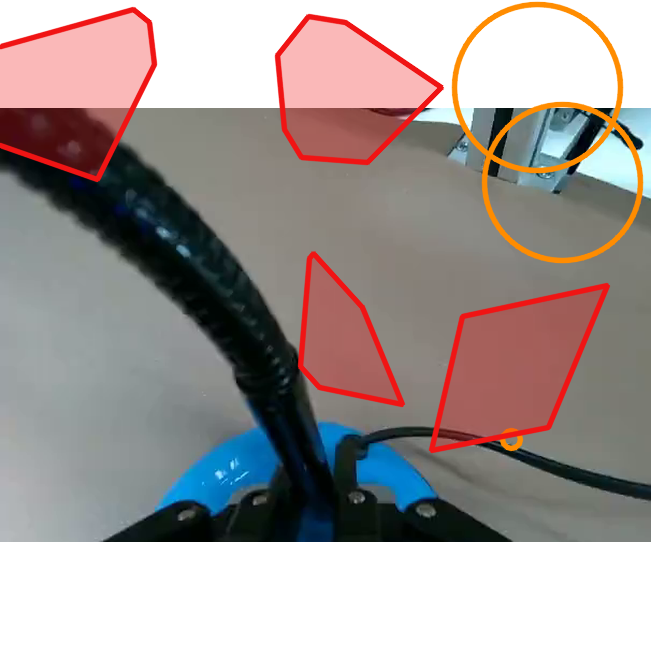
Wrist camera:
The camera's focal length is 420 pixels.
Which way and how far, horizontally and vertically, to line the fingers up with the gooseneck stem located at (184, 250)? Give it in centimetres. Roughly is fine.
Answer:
1 cm left and 7 cm up should do it.
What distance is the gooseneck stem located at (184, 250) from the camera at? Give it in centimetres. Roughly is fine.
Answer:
The depth is 5 cm.
